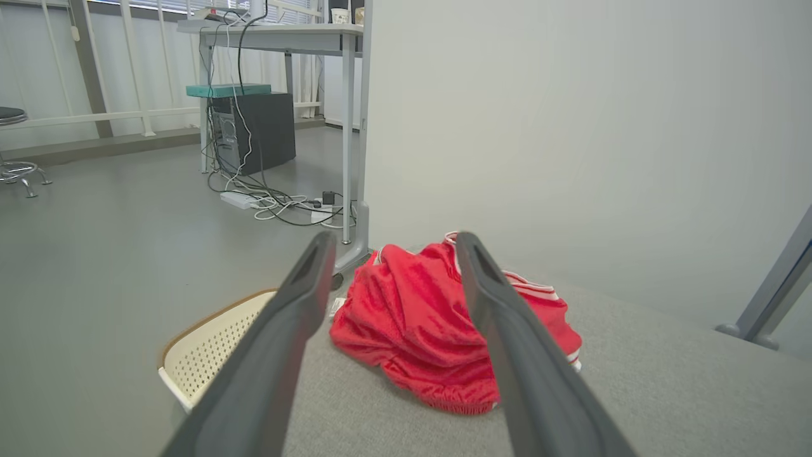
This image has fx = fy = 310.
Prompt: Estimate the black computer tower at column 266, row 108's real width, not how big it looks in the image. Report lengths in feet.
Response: 1.5

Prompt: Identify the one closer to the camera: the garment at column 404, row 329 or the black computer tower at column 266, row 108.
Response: garment

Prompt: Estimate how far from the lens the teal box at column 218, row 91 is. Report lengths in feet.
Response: 5.1

